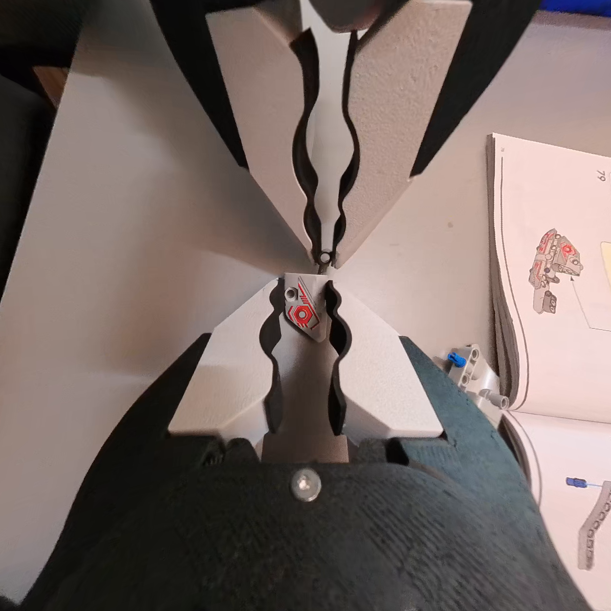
Say how much deeper pixel (228, 400) sits than pixel (211, 586). [millimeters]
Answer:
31
Next: pixel (343, 339) or pixel (392, 461), which is closer to the camera?
Answer:
pixel (392, 461)
Checking: how far is pixel (116, 157) from my camera right now in millimeters?
Answer:
163
Estimate depth: pixel (230, 200). [millimeters]
Answer:
164
From the camera, how far is pixel (73, 344) in millimeters?
Answer:
138
How far would I have to move to get from pixel (73, 344) to pixel (228, 400) in a straight line in millimeters?
Answer:
125
Quick check: how far is pixel (116, 157) from pixel (211, 586) in millimeters?
Answer:
213
